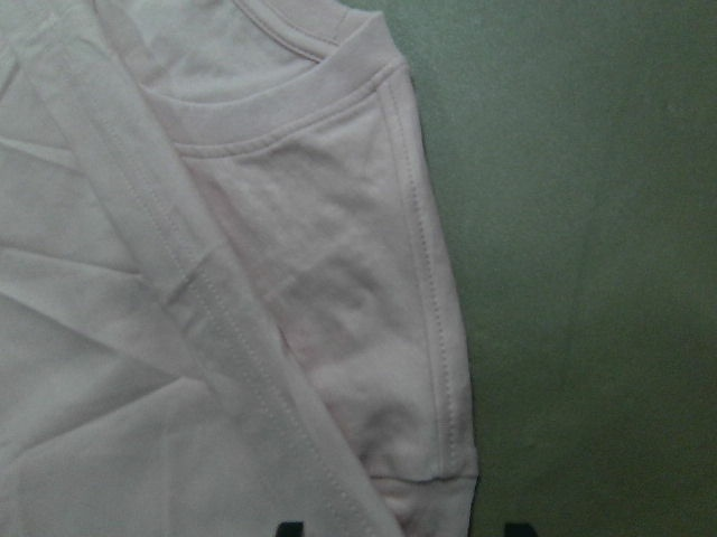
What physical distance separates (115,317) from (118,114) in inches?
2.99

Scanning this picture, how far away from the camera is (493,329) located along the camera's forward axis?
0.516 ft

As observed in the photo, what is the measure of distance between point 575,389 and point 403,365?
0.050 metres

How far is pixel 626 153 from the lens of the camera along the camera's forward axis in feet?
0.516

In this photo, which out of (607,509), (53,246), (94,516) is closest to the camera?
(607,509)

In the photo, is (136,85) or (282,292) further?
(136,85)

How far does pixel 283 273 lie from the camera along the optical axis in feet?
0.568

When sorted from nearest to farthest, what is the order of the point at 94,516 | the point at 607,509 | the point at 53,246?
the point at 607,509 → the point at 94,516 → the point at 53,246

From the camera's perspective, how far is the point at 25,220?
198 millimetres

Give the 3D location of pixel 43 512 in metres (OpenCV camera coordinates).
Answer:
(-0.108, 0.084, 0.176)

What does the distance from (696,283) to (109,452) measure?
19.2 cm

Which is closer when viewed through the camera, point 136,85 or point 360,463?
point 360,463

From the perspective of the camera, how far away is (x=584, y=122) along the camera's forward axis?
0.530 feet

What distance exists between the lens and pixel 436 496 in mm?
152

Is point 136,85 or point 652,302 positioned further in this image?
point 136,85

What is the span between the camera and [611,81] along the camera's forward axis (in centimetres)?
16.2

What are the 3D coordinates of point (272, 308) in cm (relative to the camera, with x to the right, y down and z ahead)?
(-2.9, 1.4, 17.2)

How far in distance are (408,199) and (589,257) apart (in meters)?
0.058

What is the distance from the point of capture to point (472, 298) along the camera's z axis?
160mm

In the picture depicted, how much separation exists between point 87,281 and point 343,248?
96mm

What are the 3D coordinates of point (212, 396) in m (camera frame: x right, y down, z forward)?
(-0.049, 0.043, 0.171)

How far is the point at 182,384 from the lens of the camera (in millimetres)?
174

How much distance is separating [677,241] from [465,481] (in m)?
0.093
